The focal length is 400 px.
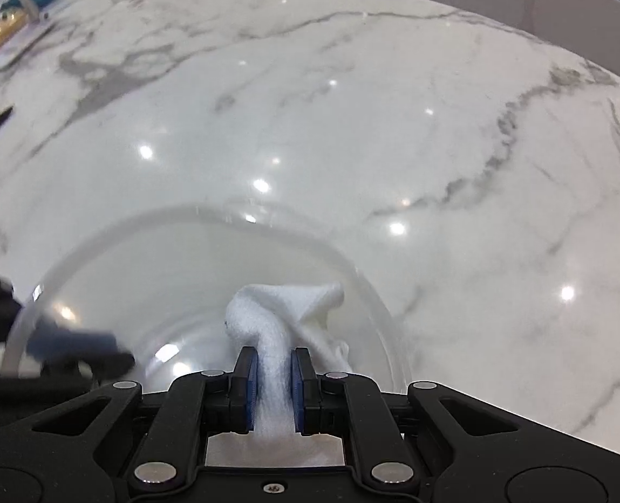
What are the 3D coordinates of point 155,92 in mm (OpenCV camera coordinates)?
(-126, -133, 300)

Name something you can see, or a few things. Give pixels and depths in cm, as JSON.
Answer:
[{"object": "white cloth", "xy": [277, 312], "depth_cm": 13.8}]

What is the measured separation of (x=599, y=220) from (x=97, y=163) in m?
0.378

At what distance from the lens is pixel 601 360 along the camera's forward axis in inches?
7.80

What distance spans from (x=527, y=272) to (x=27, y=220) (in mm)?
340

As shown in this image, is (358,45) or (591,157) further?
(358,45)

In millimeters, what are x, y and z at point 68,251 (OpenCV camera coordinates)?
(-155, -1, 227)

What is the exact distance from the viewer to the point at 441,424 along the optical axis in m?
0.071

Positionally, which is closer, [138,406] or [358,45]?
[138,406]

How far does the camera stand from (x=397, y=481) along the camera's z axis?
0.175 ft

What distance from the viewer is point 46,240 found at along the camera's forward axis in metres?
0.230

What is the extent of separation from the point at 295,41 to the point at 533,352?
31.5cm

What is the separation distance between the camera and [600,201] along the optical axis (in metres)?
0.257

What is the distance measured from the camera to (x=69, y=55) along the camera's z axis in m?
0.341

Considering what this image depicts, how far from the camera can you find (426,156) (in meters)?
0.267

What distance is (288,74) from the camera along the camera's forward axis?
0.308 metres

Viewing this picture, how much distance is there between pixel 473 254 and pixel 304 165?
4.78 inches

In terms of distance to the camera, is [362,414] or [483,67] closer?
[362,414]
